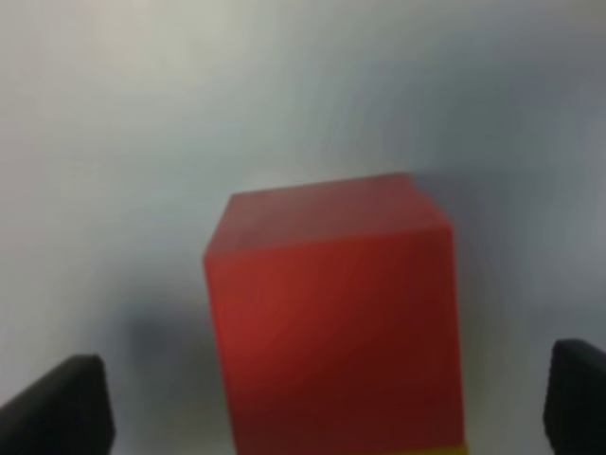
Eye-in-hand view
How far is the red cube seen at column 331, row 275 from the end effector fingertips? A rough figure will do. The red cube seen at column 331, row 275 is 3 centimetres away.
